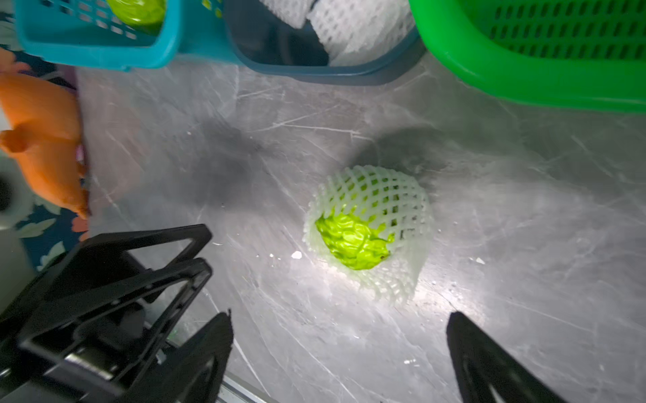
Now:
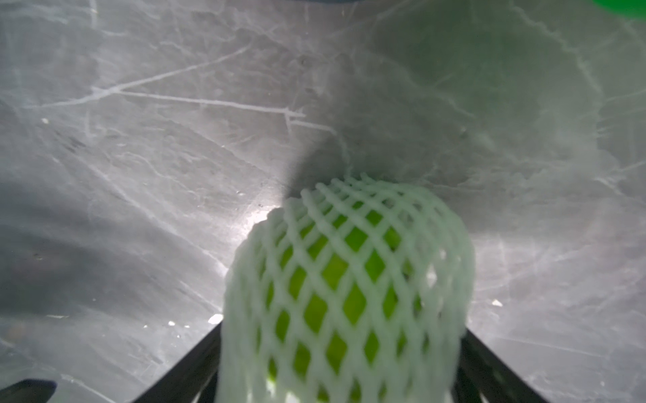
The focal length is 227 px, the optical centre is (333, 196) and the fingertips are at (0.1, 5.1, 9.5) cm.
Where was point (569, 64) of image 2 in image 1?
[495, 105]
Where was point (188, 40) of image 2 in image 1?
[315, 103]
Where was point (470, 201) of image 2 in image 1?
[449, 180]
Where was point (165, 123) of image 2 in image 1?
[298, 137]
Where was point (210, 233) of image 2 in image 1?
[304, 195]
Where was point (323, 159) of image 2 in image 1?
[367, 155]
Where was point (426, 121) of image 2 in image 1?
[420, 134]
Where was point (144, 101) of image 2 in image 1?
[292, 128]
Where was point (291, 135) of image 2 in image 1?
[352, 142]
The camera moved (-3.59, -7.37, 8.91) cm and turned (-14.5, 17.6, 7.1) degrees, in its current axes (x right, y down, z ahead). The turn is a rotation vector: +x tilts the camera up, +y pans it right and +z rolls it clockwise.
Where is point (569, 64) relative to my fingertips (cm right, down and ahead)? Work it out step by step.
Same point in image 1: (495, 105)
Lens distortion: small
With the camera's turn undone = (495, 105) rotated by (14.5, -17.6, -7.1) degrees = (406, 34)
Shift in x = 406 − 569 = -163 px
Pixels from centre = 406 − 333 = 73 px
Depth = (focal length × move right − pixels from centre × move ahead) / shift = (227 × (-3.59) − 73 × 8.91) / (-163) = (-814.93 − 650.43) / (-163) = -1465.36 / (-163) = 9.0 cm
Right of the camera ≈ 9.4 cm
Down from the camera ≈ -4.9 cm
Offset = (right, down, depth) − fingertips = (9.4, -4.9, 9.0) − (0.1, 5.1, 9.5) = (9.3, -10.0, -0.5) cm
Between the fingers? no
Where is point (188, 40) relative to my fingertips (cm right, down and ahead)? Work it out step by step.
Same point in image 1: (315, 103)
Lens distortion: small, but non-square pixels can throw off triangulation
Depth by eye ≈ 9.7 cm
Right of the camera ≈ -6.2 cm
Down from the camera ≈ -6.3 cm
Offset = (right, down, depth) − fingertips = (-6.2, -6.3, 9.7) − (0.1, 5.1, 9.5) = (-6.3, -11.4, 0.2) cm
Between the fingers? no
